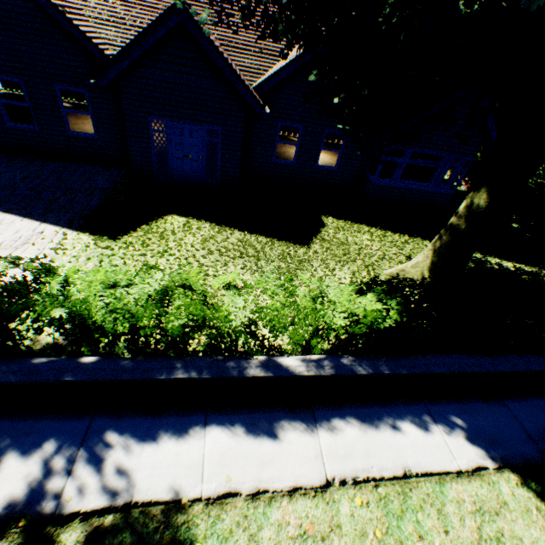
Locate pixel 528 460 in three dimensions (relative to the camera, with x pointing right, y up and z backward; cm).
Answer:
(435, -319, -463)

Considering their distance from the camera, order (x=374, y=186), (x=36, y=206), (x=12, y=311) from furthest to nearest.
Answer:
(x=374, y=186) → (x=36, y=206) → (x=12, y=311)

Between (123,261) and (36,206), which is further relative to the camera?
(36,206)

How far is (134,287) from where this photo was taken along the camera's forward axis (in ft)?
13.8

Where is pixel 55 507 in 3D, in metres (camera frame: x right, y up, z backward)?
(-2.59, -2.81, -3.26)

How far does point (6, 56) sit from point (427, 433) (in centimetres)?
1565

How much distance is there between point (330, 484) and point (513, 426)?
3828 mm

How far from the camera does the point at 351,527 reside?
3564 millimetres

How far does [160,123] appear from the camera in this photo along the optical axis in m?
17.4

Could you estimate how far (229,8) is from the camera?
416 inches

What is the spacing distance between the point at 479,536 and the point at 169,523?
414 centimetres

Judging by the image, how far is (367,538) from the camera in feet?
11.5

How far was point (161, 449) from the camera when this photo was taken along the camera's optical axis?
12.8 ft

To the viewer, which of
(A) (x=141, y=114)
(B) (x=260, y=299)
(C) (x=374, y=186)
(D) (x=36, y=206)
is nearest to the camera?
(B) (x=260, y=299)

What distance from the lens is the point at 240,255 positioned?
310 inches

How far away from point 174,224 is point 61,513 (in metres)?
6.97

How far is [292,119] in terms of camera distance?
11.1m

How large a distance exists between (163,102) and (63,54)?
358 centimetres

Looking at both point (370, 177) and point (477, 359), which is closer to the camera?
point (477, 359)

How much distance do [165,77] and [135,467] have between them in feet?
34.4

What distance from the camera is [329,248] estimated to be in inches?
355

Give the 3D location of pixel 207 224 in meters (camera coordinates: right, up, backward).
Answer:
(-2.14, 1.58, -8.95)

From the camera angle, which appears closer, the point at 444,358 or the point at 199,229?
the point at 444,358
